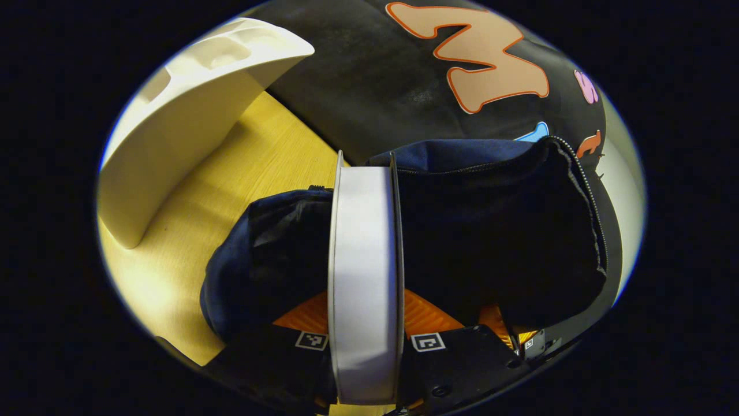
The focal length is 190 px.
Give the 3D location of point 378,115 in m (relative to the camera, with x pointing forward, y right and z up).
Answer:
(0.353, 0.019, 0.237)

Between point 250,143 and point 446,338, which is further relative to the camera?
point 250,143

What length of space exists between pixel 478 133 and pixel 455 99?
120 mm

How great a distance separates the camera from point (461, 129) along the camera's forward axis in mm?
357

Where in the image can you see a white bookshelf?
(185, 115)

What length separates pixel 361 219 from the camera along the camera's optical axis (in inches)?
3.97

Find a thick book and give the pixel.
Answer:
(364, 254)

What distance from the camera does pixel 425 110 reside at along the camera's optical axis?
32.9 centimetres

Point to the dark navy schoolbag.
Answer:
(502, 231)

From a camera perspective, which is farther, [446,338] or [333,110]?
[333,110]

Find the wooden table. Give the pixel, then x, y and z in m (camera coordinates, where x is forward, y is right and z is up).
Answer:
[254, 167], at (0.241, -0.181, 0.077)

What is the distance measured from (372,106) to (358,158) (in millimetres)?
170

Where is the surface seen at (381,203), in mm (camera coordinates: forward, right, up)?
(104, 7, 5)

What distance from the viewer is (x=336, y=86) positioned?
0.289m

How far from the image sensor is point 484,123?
0.331 metres

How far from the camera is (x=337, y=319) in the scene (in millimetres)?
77

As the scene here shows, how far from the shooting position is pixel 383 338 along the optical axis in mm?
73

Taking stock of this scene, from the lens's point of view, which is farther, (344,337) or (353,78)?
(353,78)

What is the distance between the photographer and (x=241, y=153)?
0.223 meters

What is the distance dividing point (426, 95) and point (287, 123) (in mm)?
302

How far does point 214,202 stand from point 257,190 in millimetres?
75
